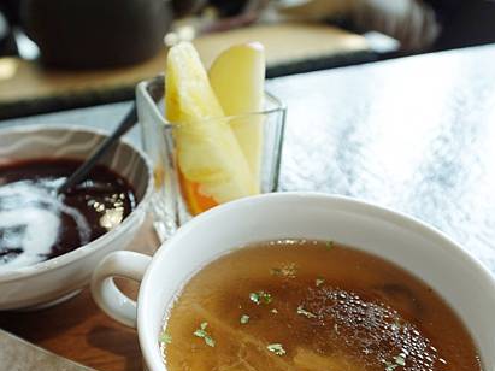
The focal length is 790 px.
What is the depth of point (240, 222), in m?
0.295
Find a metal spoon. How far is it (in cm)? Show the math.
Location: (108, 141)
Endpoints: (62, 193), (163, 82)
Span in the image = sqrt((163 - 62)**2 + (193 - 82)**2) = 150 px
Actual span ~ 6.9 cm
Distance = focal length * actual span / span in the image = 790 * 6.9 / 150 = 36.3 cm
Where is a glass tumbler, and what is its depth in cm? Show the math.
Location: (201, 153)
Endpoints: (152, 166), (281, 145)
Span in the image = sqrt((281 - 152)**2 + (166 - 145)**2) = 131 px
Actual span ~ 5.6 cm
Distance = focal length * actual span / span in the image = 790 * 5.6 / 131 = 33.8 cm
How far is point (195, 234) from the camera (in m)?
0.285
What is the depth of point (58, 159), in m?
0.381
